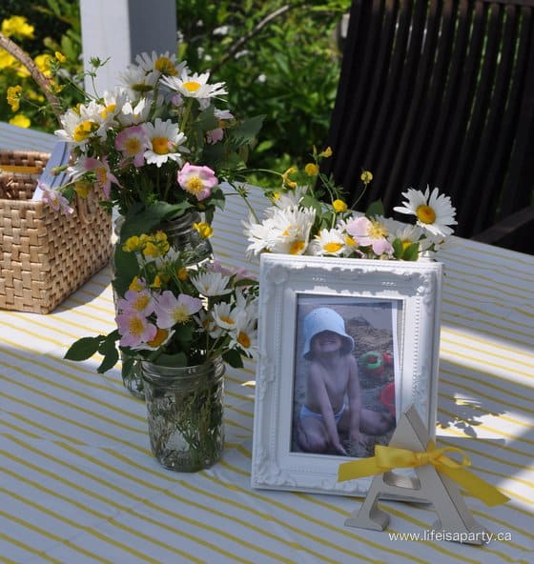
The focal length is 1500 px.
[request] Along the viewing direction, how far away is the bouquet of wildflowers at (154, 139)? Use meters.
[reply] approx. 1.55 m
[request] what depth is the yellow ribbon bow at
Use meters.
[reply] approx. 1.42 m
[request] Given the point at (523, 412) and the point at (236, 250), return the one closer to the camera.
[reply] the point at (523, 412)
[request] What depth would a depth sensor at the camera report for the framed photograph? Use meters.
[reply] approx. 1.49 m
